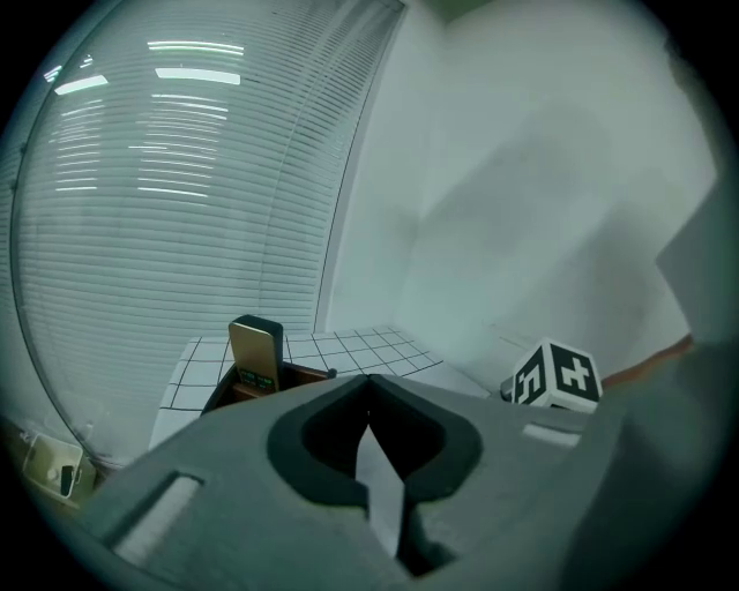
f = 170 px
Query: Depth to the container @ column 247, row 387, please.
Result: Roughly 135 mm.
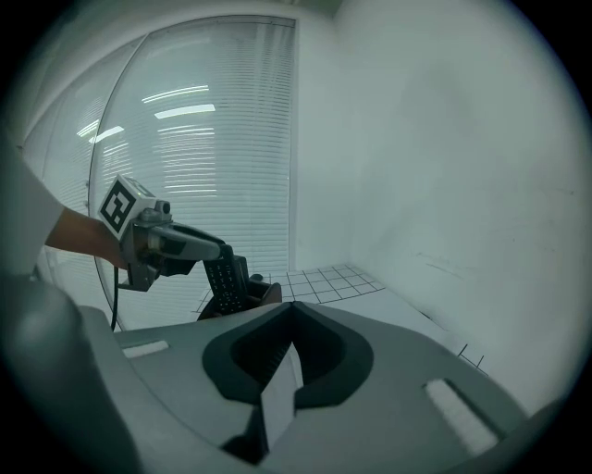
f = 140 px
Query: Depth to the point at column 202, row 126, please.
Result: Roughly 421 mm.
